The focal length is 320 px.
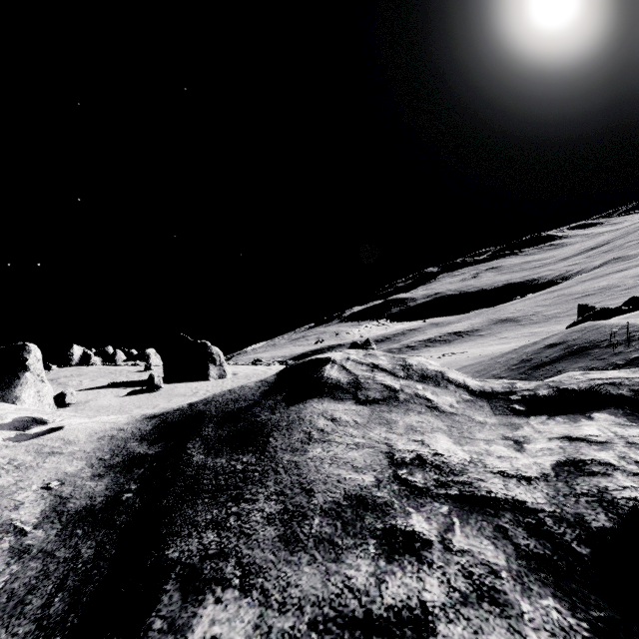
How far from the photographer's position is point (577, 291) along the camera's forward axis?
226ft

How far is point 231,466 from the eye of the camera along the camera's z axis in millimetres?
4117

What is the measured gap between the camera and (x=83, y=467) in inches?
207

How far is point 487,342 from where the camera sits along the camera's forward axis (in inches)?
1916

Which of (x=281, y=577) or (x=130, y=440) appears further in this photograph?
(x=130, y=440)

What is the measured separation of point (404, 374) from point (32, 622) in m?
5.57

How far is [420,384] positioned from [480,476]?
2.46 meters

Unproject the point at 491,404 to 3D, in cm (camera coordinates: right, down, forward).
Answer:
(292, 145, 543)

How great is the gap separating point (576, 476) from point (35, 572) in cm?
577

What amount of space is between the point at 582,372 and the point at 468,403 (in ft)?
7.79

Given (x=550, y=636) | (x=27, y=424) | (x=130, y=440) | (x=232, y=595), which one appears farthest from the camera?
(x=27, y=424)

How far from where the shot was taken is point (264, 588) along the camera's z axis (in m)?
2.54

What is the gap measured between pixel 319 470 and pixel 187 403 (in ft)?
15.6

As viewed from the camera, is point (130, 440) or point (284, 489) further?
point (130, 440)

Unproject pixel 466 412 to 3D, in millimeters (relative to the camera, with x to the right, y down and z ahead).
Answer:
(2323, 1472, 5039)

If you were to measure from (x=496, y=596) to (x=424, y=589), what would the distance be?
50cm

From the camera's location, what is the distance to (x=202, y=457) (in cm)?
460

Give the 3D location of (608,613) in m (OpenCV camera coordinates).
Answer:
(1.96, 2.00, 2.17)

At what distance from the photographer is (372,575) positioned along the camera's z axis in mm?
2525

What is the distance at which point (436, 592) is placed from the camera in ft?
7.67

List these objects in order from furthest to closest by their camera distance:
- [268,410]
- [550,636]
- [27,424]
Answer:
[27,424]
[268,410]
[550,636]

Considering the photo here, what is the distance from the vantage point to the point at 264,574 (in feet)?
8.68

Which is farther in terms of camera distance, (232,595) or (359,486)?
(359,486)
